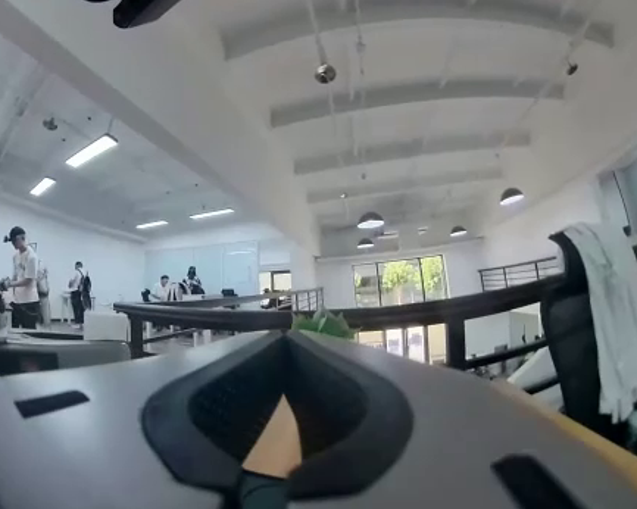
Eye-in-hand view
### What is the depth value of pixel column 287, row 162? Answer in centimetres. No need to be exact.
416 cm

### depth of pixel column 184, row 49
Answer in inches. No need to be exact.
47 in

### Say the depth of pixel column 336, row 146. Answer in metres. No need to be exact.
3.89 m

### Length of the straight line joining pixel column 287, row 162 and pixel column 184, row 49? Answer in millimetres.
3014 mm

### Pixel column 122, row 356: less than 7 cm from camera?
No

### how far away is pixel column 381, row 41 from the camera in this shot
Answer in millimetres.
1916 mm

